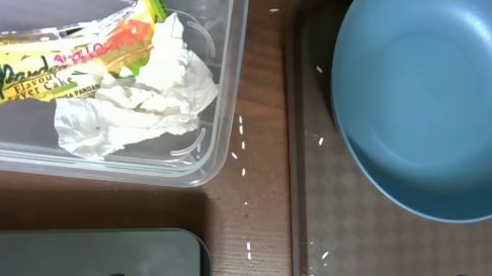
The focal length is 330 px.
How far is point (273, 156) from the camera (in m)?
0.27
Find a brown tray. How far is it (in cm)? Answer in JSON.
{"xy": [390, 262], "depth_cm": 28.4}
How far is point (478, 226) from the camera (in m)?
0.30
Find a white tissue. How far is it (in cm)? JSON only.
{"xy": [145, 106], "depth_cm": 20.7}
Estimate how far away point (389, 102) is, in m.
0.28
